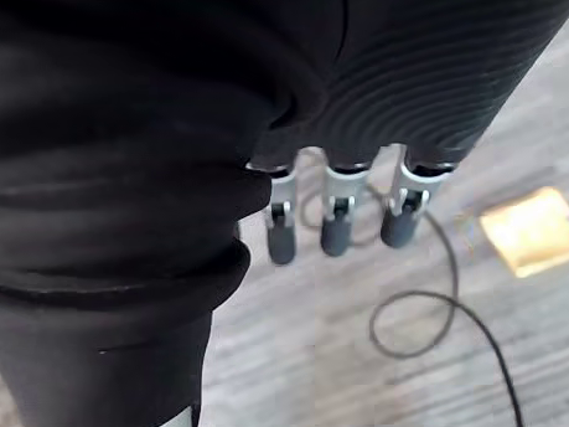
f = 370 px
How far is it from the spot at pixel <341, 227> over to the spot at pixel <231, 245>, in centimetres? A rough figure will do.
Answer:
Around 12 centimetres, point to point.
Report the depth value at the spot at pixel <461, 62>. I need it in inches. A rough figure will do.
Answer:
Roughly 3 inches from the viewpoint.
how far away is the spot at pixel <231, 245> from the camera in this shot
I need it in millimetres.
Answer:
That's 71 millimetres.
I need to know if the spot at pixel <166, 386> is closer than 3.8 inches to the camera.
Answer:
yes
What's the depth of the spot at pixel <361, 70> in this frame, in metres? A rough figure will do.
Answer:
Approximately 0.08 metres.
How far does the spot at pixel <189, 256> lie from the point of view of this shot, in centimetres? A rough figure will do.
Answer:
About 6 centimetres from the camera.
